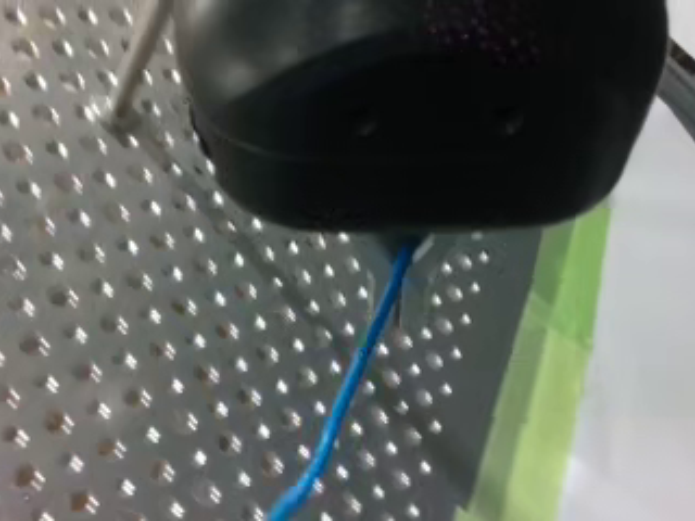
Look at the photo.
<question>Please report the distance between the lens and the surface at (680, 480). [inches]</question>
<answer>It's about 15.4 inches away.</answer>
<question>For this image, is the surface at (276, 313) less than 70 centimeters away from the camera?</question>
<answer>yes</answer>
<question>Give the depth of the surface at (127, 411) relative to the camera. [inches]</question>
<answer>The surface at (127, 411) sits about 9.7 inches away.</answer>
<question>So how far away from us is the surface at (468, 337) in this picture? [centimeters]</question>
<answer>It's 33.9 centimeters away.</answer>
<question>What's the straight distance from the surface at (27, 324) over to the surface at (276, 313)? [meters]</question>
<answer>About 0.100 meters apart.</answer>
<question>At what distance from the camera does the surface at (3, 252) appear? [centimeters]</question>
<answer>I'd say 24.0 centimeters.</answer>
